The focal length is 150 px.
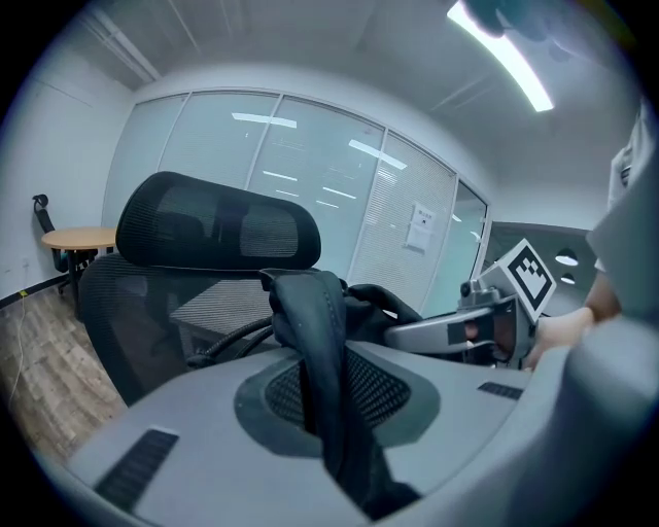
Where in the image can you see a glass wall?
(308, 164)

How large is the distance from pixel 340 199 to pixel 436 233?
109.0 cm

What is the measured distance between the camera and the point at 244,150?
102.6 cm

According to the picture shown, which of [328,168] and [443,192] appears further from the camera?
[443,192]

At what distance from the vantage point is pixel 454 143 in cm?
125.0

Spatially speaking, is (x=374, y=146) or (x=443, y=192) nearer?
(x=374, y=146)

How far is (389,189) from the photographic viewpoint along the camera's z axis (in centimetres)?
127.6

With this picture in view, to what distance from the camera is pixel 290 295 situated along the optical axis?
87 mm

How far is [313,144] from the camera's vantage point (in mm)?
1102

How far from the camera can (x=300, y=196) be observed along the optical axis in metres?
1.184

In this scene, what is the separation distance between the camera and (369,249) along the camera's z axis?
1.365 m

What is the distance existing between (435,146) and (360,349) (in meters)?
2.070

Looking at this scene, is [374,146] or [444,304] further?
[444,304]

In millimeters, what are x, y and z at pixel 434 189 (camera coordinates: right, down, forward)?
(1084, -767, 1344)

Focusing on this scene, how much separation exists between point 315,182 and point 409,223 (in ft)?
3.098

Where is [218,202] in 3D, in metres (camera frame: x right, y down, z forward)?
(-0.183, -0.102, 0.216)

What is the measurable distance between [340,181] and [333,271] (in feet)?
2.520

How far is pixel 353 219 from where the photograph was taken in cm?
128.6
